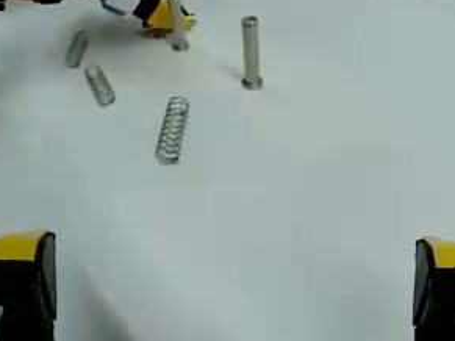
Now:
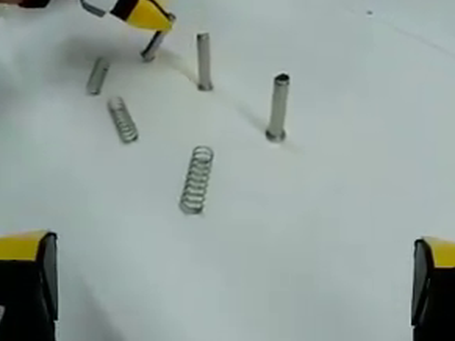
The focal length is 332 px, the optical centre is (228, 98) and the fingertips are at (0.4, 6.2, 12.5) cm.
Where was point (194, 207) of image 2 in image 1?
[171, 157]
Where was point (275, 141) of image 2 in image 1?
[252, 88]
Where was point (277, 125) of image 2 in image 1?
[253, 73]
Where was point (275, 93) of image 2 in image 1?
[245, 35]
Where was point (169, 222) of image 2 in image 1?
[146, 176]
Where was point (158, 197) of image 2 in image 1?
[135, 152]
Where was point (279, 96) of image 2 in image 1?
[249, 38]
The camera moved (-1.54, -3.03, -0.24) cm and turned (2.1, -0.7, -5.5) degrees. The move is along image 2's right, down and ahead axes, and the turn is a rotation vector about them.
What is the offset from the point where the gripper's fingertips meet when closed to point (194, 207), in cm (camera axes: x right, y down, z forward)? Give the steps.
Match in image 1: (171, 157)
Lens distortion: too large to triangulate
Depth by eye ≈ 21.4 cm
Right of the camera ≈ -2.3 cm
Down from the camera ≈ 7.4 cm
Offset = (right, down, depth) − fingertips = (-2.3, 7.4, 21.4) − (0.4, 6.2, 12.5) = (-2.7, 1.2, 8.9) cm
Between the fingers? no
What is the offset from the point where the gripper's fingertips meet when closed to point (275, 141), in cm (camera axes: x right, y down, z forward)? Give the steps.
Match in image 1: (252, 88)
Lens distortion: small
Without the rotation = (252, 88) rotated by (-2.1, 0.7, 5.5) degrees = (256, 103)
Shift in y = 103 − 141 = -38 px
Pixels from centre = 103 − 98 = 5 px
Depth = (focal length × move down − pixels from centre × move ahead) / shift = (332 × (-3.03) − 5 × (-0.24)) / (-38) = (-1005.96 − (-1.2)) / (-38) = -1004.76 / (-38) = 26.4 cm
Right of the camera = (x − centre x) × depth / focal length = (275 − 228) × 26.4 / 332 = 3.7 cm
Down from the camera = (y − centre y) × depth / focal length = (141 − 98) × 26.4 / 332 = 3.4 cm
Offset = (right, down, depth) − fingertips = (3.7, 3.4, 26.4) − (0.4, 6.2, 12.5) = (3.3, -2.8, 13.9) cm
Between the fingers? no
